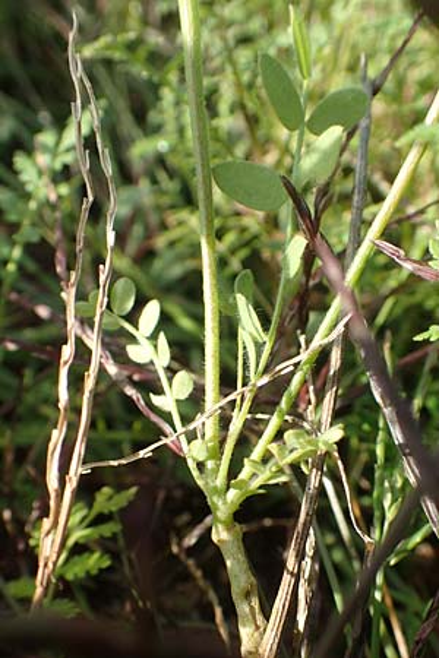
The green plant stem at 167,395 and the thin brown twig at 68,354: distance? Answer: 17 millimetres.
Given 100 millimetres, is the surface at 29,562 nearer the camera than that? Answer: No.
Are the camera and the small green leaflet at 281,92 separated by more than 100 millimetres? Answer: Yes.
